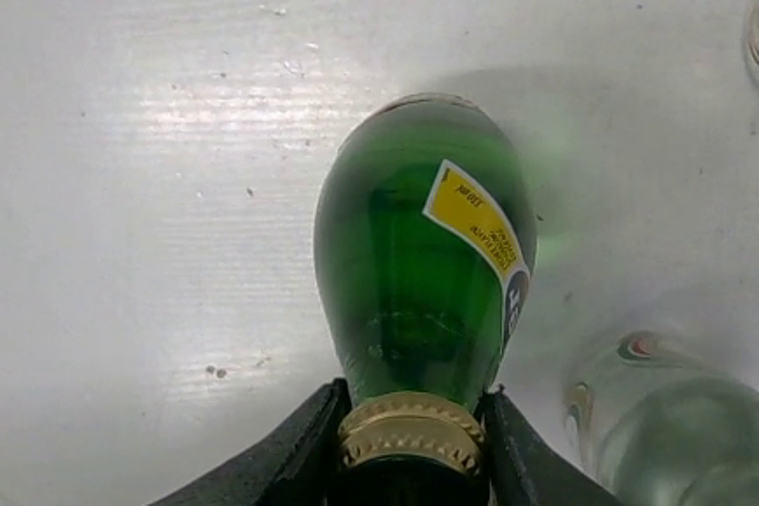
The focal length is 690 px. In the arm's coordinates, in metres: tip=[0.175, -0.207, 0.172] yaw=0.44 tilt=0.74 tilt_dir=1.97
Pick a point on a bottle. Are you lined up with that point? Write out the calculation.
Bottle: pixel (425, 231)
Where the gripper would land, going straight down: (418, 404)
Gap right in the picture ≈ 0.001 m
Gap up in the picture ≈ 0.037 m
Picture right, in the arm's axes = (cos(yaw), sin(yaw)) = (cos(0.44), sin(0.44)) = (0.905, 0.426)
Picture up, in the arm's axes = (-sin(yaw), cos(yaw)) = (-0.426, 0.905)
Move = gap right × picture right + gap up × picture up = 0.001 × (0.905, 0.426) + 0.037 × (-0.426, 0.905) = (-0.015, 0.034) m
Target = tip + move = (0.175, -0.207) + (-0.015, 0.034) = (0.160, -0.173) m
Length of the move = √((-0.015)² + 0.034²) = 0.037 m
Lined up (within 0.02 m)? 0.037 ≥ 0.02, so no
